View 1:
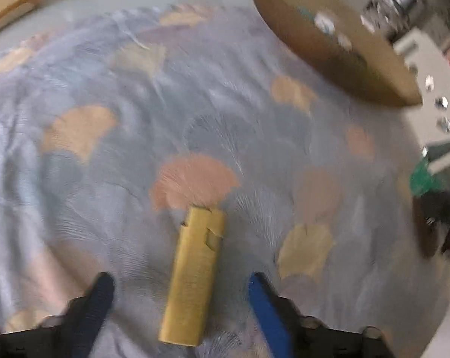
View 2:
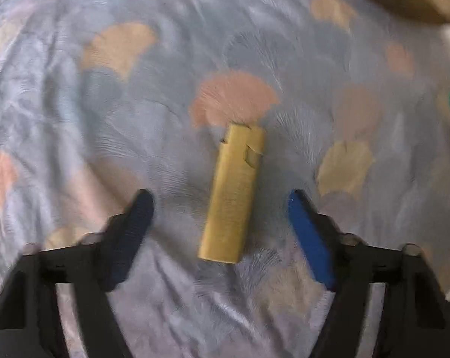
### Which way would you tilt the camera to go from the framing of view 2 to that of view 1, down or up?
up

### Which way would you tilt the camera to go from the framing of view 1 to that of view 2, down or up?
down

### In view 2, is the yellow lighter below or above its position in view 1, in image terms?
above

